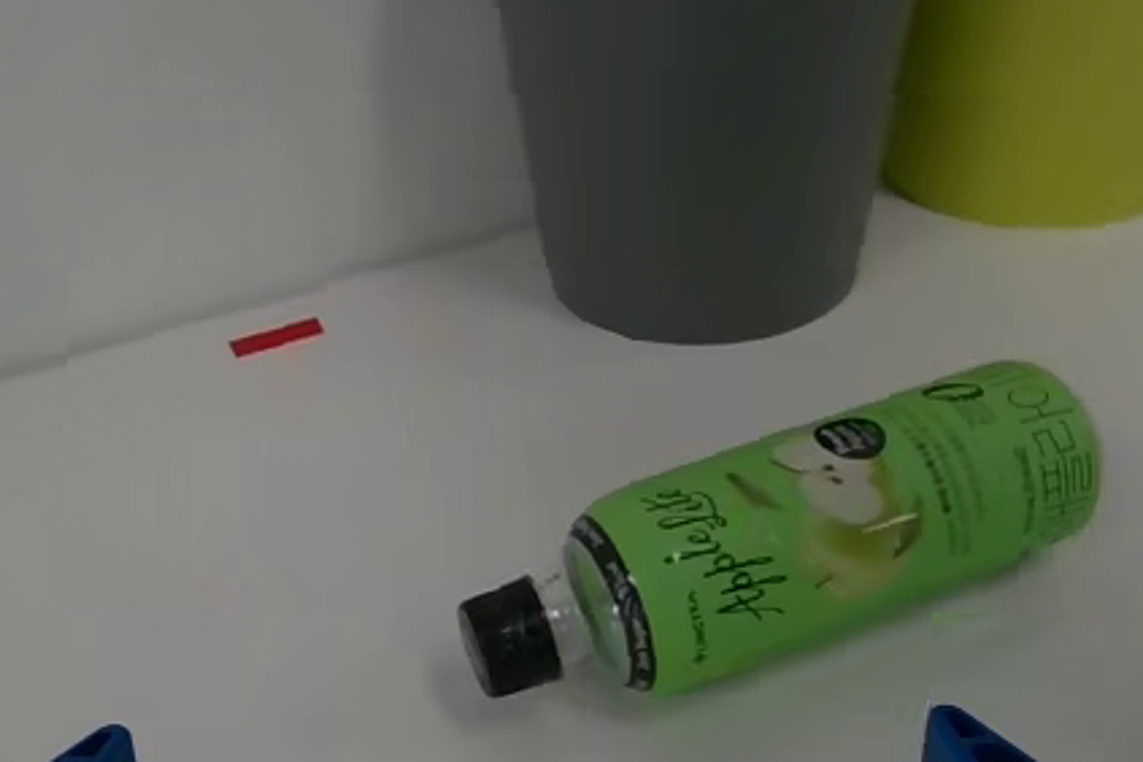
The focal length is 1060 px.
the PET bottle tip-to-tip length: 0.205 metres.
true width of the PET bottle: 0.064 metres.
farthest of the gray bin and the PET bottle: The gray bin.
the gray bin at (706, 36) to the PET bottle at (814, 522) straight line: 0.197 metres.
